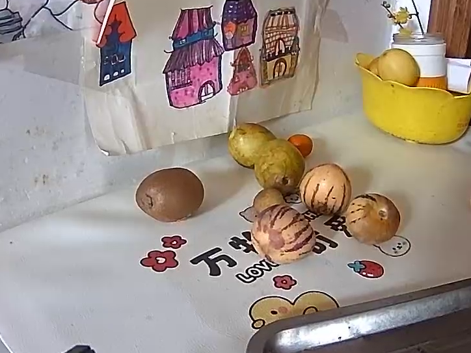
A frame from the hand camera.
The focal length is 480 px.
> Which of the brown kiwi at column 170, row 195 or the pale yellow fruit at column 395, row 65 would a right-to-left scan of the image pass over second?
the brown kiwi
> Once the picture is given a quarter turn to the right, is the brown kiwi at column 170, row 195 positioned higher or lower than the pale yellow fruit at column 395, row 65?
higher
